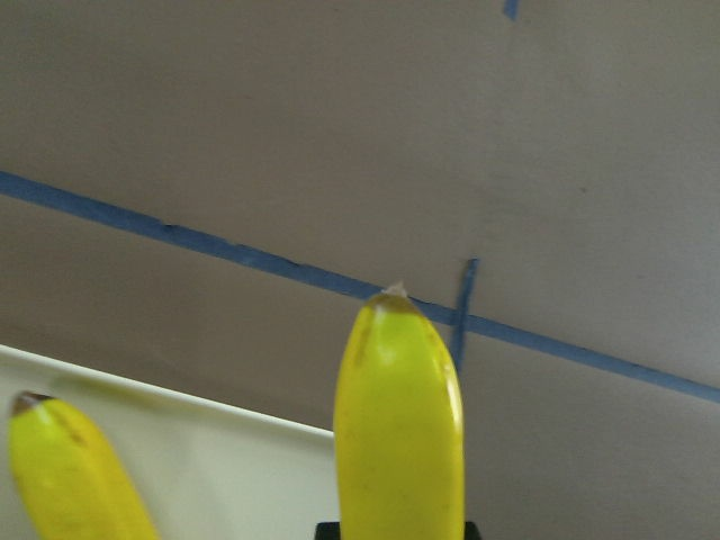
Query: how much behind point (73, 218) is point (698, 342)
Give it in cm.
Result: 13.7 centimetres.
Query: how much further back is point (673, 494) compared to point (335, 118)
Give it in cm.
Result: 5.6 centimetres.
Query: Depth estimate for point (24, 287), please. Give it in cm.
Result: 22.6 centimetres.
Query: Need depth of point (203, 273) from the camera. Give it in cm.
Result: 25.4 centimetres.
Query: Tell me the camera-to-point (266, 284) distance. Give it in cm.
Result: 26.5 centimetres.
